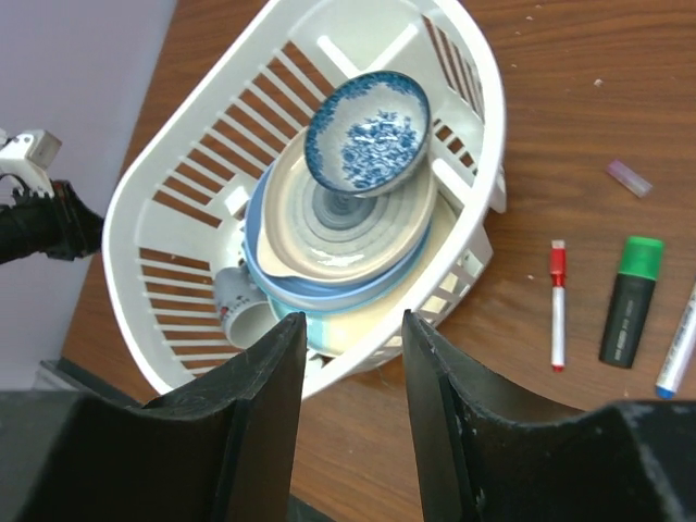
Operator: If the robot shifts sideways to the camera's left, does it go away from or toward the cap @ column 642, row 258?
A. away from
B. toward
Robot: A. away from
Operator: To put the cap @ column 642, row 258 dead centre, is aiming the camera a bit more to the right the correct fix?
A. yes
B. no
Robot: A. yes
